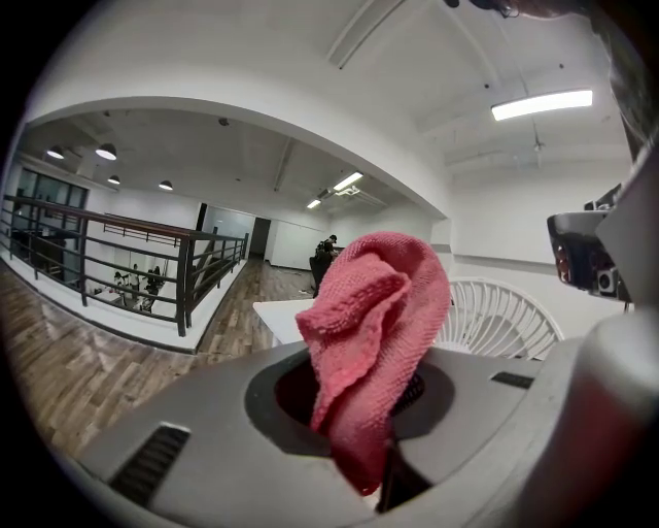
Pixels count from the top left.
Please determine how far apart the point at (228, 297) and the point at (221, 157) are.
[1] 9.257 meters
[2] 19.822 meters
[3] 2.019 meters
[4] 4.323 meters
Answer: 4
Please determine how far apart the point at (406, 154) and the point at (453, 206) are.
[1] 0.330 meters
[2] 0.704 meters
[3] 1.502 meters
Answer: 3
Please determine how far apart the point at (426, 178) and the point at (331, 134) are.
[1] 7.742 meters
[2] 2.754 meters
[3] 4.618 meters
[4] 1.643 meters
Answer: 4
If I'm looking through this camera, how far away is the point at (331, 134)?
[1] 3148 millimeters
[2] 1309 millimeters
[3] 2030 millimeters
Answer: 2
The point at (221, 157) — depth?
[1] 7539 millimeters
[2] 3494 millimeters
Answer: 2
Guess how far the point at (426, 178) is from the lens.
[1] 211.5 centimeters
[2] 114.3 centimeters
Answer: 1
